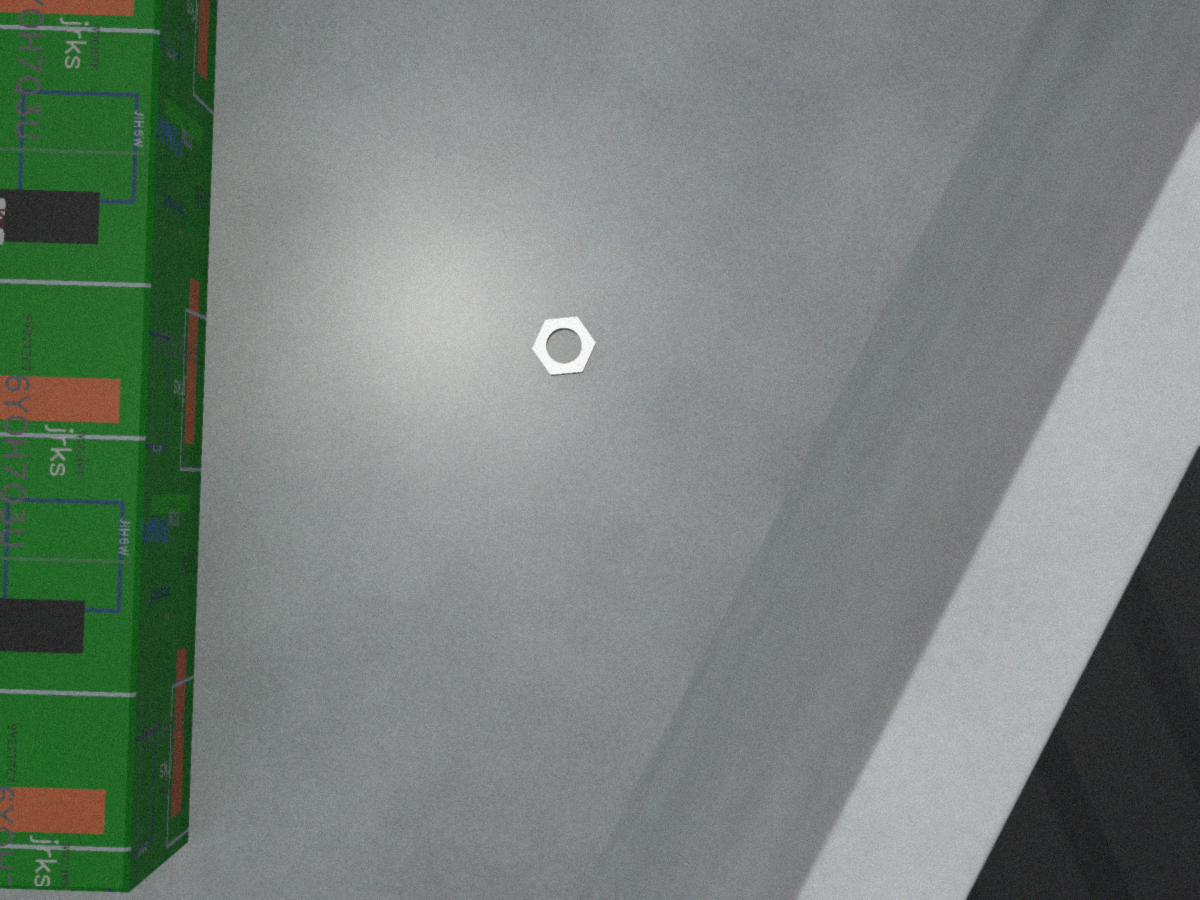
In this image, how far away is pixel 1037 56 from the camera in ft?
0.909

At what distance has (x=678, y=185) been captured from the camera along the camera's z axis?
1.022 feet

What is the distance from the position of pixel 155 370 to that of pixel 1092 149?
0.154 metres

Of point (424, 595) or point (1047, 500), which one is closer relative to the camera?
point (1047, 500)

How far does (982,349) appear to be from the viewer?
18.9 centimetres

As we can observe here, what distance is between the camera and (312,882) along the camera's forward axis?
30.9cm

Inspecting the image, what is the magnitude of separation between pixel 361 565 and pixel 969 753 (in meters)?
0.183

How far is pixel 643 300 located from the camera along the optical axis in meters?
0.311

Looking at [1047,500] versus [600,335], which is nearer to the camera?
[1047,500]

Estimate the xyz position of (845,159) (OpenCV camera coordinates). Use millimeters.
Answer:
(44, -52, 311)

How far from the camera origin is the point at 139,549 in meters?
0.271

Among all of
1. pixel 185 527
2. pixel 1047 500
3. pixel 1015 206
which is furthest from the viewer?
pixel 185 527

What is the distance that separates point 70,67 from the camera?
272mm

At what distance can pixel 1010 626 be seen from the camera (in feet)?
0.469

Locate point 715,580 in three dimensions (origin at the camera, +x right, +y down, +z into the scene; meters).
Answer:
(0.021, 0.023, 0.310)

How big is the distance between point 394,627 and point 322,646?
13mm

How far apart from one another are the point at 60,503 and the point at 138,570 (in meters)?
0.016

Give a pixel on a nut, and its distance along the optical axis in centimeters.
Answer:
(552, 329), 30.6 centimeters
